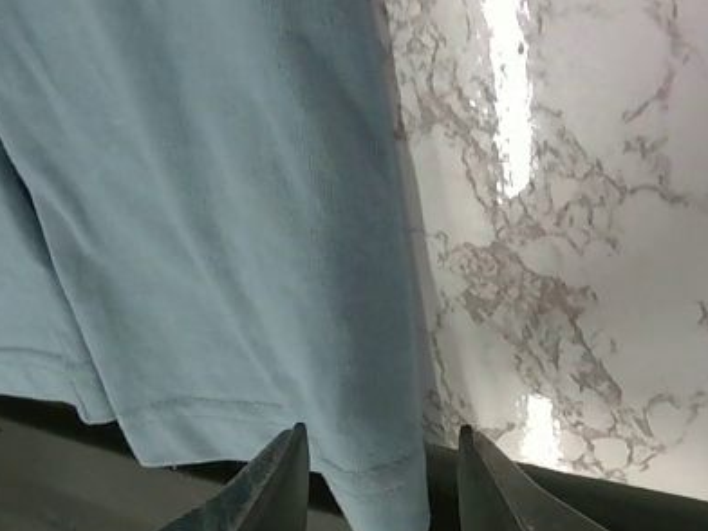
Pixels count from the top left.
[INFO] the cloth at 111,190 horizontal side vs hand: Left.
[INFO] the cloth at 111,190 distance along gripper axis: 7.3 centimetres.
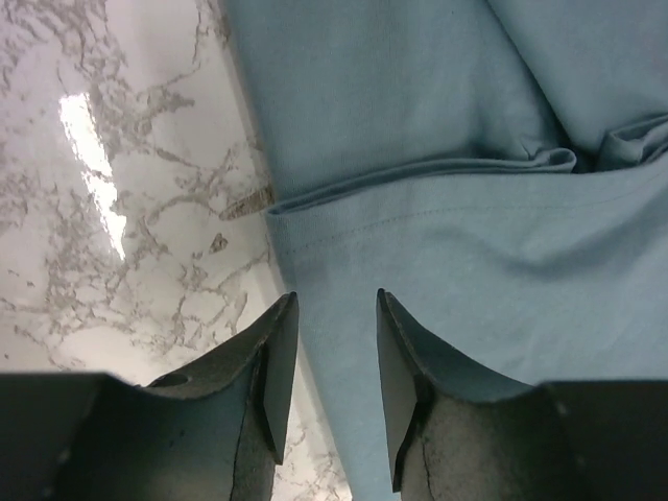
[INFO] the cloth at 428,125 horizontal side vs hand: Right.
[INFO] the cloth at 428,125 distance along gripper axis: 5.5 centimetres.
